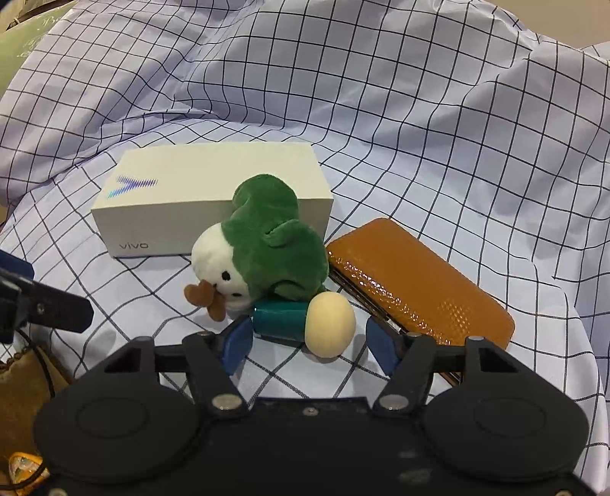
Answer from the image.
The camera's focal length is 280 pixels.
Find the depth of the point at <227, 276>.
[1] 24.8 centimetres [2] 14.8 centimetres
2
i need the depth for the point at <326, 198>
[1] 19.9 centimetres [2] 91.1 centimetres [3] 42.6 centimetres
1
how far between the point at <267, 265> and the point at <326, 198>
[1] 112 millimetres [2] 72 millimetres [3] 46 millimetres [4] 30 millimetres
2
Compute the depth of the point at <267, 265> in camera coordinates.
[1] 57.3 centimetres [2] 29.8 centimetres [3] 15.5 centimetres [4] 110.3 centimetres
3
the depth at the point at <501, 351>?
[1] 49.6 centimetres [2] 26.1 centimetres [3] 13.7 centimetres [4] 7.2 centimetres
4
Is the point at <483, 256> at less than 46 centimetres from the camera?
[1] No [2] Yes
2
